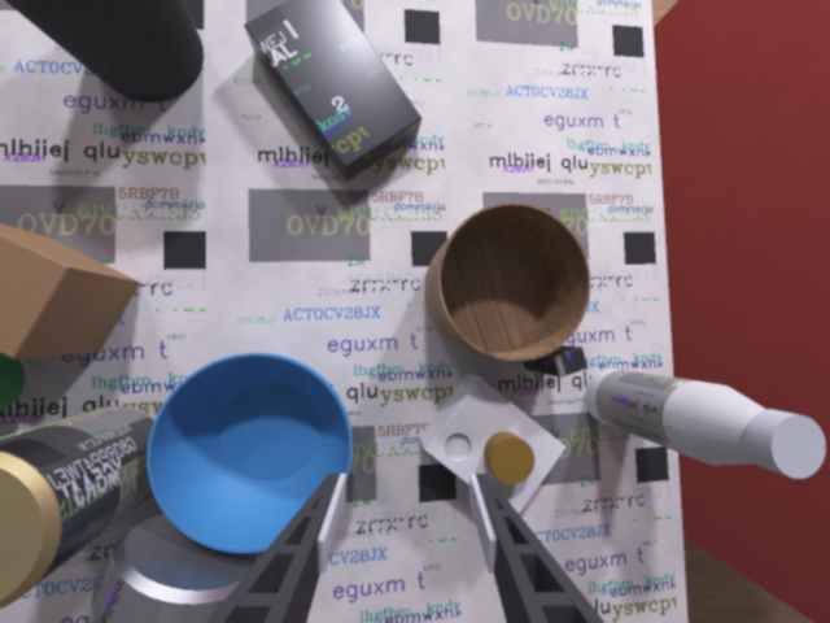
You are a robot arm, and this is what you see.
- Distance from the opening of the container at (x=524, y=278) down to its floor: 6.2 centimetres
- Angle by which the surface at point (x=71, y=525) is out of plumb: 0 deg
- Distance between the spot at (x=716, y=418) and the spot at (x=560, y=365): 8.6 centimetres
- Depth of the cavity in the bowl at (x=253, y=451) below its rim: 5.0 centimetres
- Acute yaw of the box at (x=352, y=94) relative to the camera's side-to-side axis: 54 deg
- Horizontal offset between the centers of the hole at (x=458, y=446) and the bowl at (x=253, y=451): 13.5 centimetres
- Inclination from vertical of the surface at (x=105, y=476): 0 deg
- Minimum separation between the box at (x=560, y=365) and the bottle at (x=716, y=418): 3.9 centimetres
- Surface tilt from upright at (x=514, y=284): 90 deg
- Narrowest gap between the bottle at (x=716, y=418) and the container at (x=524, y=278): 6.5 centimetres
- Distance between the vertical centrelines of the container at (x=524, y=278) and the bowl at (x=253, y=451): 19.8 centimetres
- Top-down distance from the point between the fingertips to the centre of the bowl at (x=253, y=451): 8.6 centimetres
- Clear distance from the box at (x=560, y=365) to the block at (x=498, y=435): 3.1 centimetres
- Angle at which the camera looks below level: 82 deg
